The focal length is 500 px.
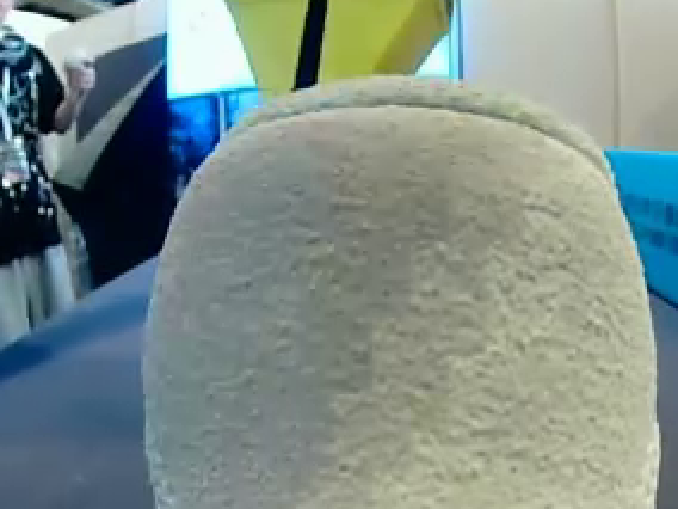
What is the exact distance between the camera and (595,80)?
5.806 ft

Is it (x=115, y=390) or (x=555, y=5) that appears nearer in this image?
(x=115, y=390)

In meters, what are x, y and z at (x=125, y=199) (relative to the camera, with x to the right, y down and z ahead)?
(-0.872, -0.258, 1.934)

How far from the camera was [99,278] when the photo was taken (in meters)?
2.210

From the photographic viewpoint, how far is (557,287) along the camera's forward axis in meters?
0.055

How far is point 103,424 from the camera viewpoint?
254mm

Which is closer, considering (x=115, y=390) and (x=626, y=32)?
(x=115, y=390)

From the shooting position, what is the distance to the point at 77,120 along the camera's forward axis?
235.4 cm

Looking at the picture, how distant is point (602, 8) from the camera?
1.703m

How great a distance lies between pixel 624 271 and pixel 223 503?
0.059 m

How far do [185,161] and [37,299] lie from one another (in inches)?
41.22

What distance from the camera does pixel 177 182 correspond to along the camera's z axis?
215.0cm

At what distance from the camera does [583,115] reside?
5.935 ft

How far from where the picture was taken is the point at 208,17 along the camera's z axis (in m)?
1.727

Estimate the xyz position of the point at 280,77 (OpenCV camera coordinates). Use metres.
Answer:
(-0.013, -0.037, 0.099)

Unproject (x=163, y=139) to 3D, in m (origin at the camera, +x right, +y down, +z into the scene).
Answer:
(-0.744, -0.511, 2.024)

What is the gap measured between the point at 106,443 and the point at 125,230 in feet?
6.442

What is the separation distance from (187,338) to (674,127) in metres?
2.253

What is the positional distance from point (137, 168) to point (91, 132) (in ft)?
0.865

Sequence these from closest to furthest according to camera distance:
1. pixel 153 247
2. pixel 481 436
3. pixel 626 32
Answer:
pixel 481 436
pixel 626 32
pixel 153 247

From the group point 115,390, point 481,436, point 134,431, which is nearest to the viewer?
point 481,436

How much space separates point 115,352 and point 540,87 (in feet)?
6.208

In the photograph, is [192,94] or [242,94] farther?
[242,94]
